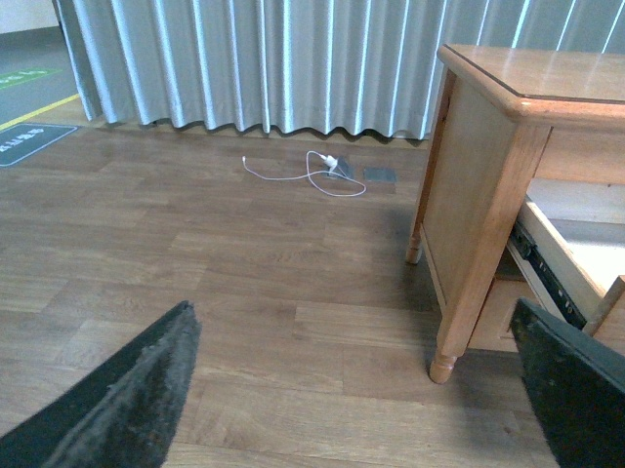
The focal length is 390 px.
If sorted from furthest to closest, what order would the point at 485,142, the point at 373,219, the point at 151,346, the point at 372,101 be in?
the point at 372,101 → the point at 373,219 → the point at 485,142 → the point at 151,346

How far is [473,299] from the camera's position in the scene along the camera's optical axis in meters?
0.564

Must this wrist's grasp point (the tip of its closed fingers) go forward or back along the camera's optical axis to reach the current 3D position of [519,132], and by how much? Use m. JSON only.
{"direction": "forward", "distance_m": 0.319}

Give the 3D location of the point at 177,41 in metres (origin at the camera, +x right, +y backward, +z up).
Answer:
(-0.524, -1.503, 0.772)

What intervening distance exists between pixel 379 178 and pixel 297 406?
945 mm

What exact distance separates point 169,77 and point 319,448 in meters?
1.485

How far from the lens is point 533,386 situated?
0.292ft

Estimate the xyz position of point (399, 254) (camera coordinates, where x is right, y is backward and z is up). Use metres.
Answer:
(0.235, -1.040, -0.041)

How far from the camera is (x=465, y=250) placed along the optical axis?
0.553 meters

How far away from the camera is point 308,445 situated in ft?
1.982

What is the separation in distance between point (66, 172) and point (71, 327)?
77.1 centimetres

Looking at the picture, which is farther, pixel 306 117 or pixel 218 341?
pixel 306 117

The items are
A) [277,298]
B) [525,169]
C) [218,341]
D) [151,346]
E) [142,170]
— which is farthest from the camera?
[142,170]

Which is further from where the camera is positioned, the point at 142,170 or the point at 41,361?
the point at 142,170

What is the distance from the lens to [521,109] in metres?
0.398

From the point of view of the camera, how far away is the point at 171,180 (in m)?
1.320

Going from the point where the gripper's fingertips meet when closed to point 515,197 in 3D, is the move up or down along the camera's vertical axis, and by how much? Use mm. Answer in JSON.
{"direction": "up", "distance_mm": 72}

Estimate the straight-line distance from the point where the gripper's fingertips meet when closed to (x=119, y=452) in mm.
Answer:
57

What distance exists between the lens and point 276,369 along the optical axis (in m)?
0.722

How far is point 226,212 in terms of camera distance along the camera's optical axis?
1.172 m

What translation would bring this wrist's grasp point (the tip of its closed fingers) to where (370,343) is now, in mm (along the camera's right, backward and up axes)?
(109, -681, -188)

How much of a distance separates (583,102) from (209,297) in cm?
75.2

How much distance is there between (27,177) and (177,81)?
66.5cm

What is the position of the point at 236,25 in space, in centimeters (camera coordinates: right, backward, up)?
(-28.3, -145.6, 80.6)

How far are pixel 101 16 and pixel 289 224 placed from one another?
3.734 feet

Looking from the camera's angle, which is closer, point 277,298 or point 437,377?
point 437,377

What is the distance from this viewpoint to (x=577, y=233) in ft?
1.830
